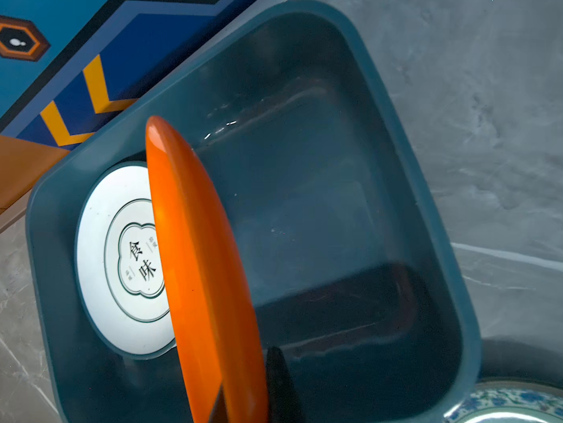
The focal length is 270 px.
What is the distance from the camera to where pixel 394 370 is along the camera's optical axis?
189 millimetres

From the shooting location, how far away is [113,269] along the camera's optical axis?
27.8cm

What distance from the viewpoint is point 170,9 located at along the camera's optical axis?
0.25 meters

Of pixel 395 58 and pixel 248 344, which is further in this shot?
pixel 395 58

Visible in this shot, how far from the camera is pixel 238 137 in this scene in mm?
252

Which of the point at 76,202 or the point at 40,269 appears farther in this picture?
the point at 76,202

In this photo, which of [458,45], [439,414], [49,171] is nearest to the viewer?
[439,414]

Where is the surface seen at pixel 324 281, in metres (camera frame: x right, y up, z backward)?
(0.034, -0.054, -0.227)

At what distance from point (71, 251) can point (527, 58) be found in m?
0.44

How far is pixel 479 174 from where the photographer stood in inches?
8.02

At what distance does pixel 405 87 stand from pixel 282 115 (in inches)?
3.83

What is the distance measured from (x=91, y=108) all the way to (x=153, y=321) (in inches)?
10.08

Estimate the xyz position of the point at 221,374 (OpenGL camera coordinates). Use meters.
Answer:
(-0.014, -0.034, -0.060)

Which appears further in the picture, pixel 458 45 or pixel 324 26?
pixel 458 45

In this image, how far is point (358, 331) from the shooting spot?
21.8 centimetres

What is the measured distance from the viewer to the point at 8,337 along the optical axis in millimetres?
386

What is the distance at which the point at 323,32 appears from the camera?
17.5 centimetres

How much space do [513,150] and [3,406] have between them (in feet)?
2.34

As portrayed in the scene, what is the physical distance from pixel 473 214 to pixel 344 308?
0.369 feet

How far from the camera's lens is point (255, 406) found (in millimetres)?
62

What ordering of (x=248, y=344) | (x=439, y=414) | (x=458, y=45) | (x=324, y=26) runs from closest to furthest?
(x=248, y=344)
(x=439, y=414)
(x=324, y=26)
(x=458, y=45)

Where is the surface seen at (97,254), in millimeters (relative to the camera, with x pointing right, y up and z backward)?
(-208, -45, -283)

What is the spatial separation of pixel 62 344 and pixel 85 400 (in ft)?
0.19
